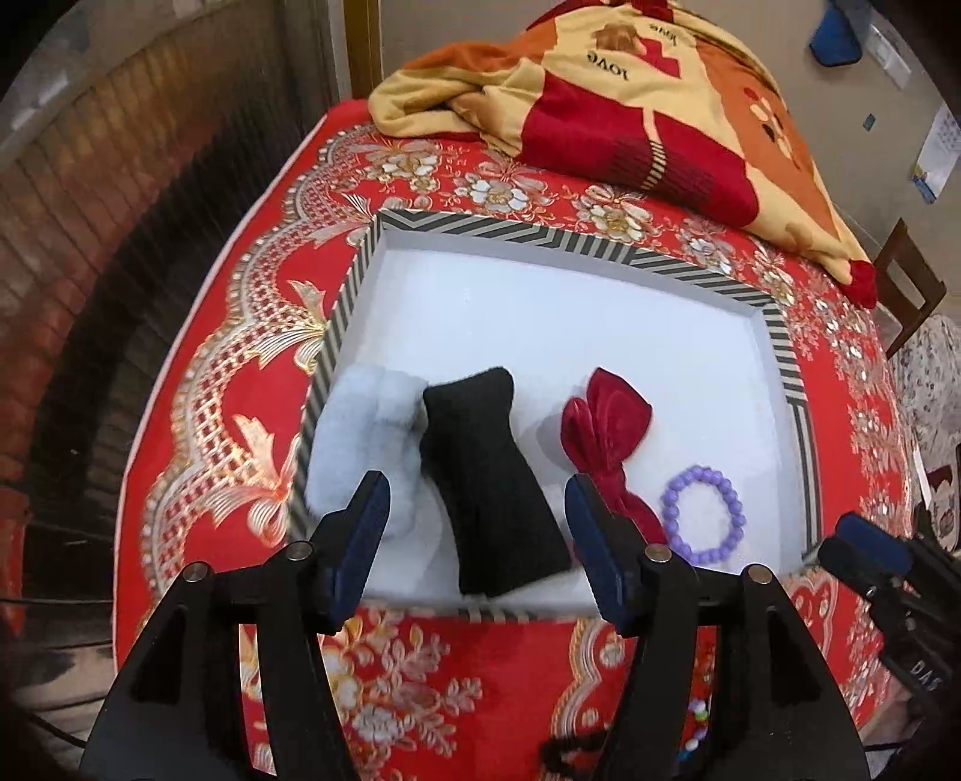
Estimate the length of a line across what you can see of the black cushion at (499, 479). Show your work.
Physical size: about 4.6 cm
Edges: (442, 499), (531, 469)
Size in pixels = sqrt((531 - 442)^2 + (499 - 469)^2) = 94 px
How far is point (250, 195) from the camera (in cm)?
38.1
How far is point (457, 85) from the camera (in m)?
0.298
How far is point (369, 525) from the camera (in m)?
0.097
